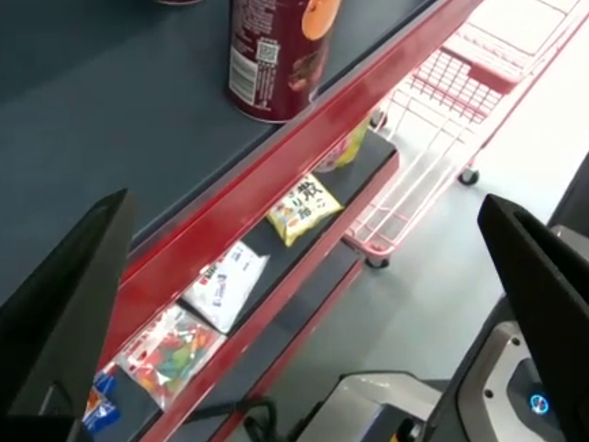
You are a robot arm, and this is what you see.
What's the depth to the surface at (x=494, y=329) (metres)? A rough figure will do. Roughly 0.43 m.
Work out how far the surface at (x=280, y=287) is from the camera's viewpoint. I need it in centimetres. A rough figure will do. Roughly 71 cm.
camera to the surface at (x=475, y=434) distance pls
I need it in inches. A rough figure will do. Roughly 14 in.
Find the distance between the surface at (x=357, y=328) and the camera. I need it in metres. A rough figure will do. Roughly 1.29 m.
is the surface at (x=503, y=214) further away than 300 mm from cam No.
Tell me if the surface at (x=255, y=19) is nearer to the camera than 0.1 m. No.
